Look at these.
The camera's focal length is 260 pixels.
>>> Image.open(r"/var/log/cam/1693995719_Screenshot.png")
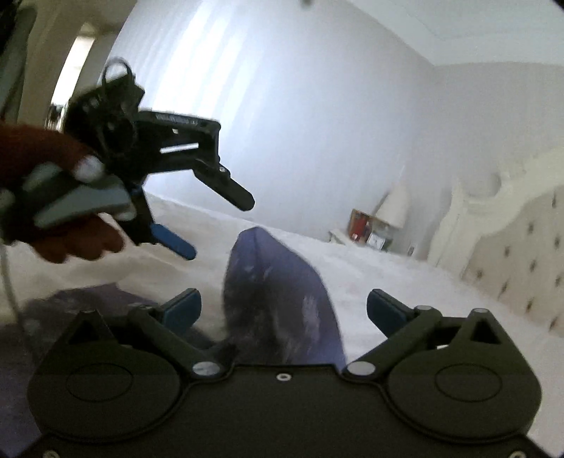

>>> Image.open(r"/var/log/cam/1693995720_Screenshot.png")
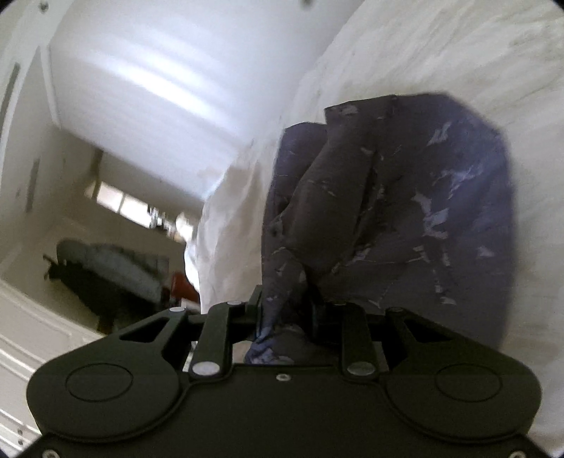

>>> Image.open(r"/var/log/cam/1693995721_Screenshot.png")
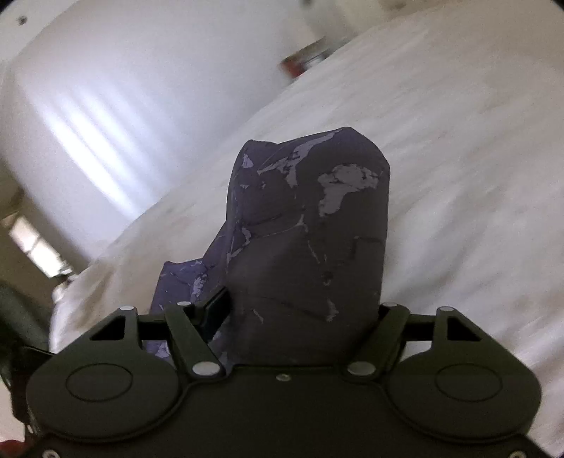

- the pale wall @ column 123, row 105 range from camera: 1.192 m.
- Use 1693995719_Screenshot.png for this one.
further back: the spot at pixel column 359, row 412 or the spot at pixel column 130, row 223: The spot at pixel column 130, row 223.
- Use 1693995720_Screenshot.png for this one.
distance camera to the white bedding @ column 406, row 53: 0.379 m.
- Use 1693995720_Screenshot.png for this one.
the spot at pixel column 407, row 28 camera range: 0.394 m.
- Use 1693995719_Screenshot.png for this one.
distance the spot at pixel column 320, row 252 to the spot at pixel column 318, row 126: 0.912 m.
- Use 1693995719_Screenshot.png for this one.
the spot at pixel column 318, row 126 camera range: 1.431 m.
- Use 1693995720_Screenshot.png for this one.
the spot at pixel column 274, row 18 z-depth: 1.074 m.
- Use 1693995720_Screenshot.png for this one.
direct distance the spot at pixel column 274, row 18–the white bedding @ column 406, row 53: 1.125 m.
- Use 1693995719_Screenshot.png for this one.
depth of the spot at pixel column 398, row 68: 1.423 m.
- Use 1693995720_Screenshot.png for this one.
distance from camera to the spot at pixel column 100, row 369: 0.049 m.
